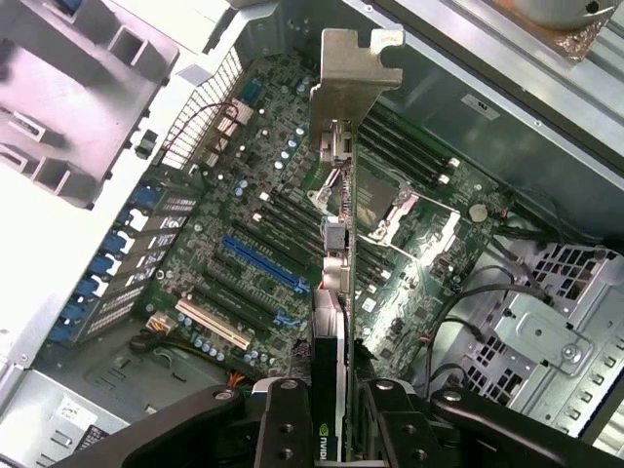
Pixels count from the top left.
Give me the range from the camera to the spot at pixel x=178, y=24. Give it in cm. 41.0 centimetres
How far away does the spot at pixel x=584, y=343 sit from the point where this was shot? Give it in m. 0.337 metres
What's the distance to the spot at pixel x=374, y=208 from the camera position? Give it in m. 0.405 metres
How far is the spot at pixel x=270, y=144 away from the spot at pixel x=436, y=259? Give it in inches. 8.0 inches
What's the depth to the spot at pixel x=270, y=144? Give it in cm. 40.0 centimetres
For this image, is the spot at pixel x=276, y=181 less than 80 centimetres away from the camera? Yep
